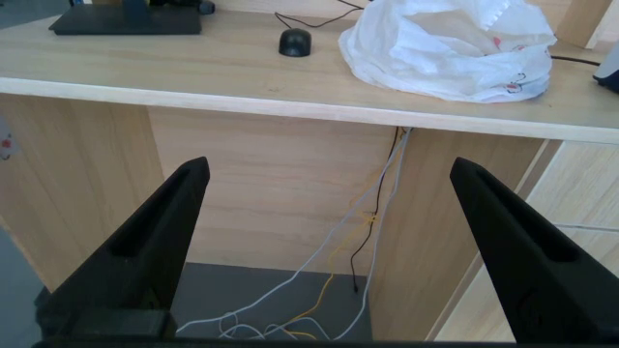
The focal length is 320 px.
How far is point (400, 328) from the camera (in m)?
0.83
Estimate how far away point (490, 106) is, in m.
0.39
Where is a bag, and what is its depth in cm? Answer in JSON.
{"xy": [485, 35], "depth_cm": 50.0}
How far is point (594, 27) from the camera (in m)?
0.62
